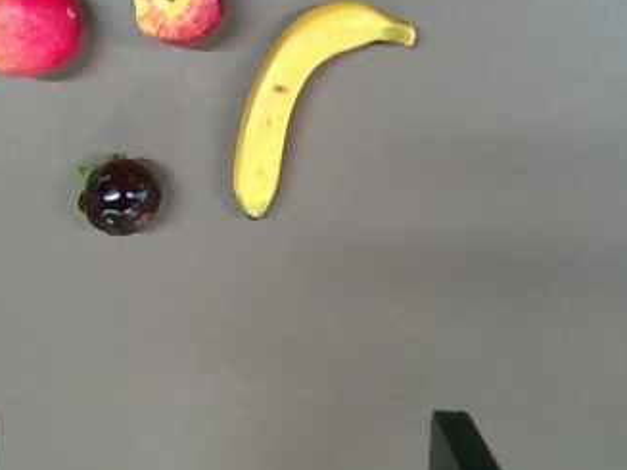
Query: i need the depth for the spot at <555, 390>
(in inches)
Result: 26.2 inches.
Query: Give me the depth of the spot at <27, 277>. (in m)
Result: 0.623 metres.
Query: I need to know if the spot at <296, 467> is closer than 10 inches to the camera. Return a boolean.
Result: False
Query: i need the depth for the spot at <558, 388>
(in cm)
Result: 66.5 centimetres.
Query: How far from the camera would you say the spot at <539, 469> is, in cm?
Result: 68.6 centimetres.
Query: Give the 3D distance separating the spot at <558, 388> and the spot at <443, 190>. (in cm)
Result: 20.2 centimetres.
